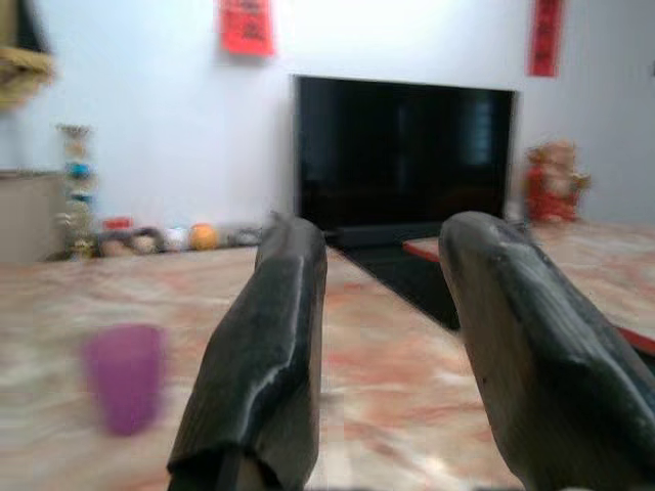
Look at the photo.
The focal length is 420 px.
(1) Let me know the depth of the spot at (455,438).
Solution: 14.1 in.
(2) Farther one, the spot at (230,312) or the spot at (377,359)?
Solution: The spot at (377,359).
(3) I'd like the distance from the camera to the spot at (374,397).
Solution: 16.5 in.
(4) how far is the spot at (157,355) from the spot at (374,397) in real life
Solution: 8.5 in.
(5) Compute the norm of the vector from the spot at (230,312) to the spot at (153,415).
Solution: 15.2 in.
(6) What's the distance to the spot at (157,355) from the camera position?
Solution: 14.8 in.
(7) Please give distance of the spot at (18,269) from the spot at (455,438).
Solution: 37.4 in.
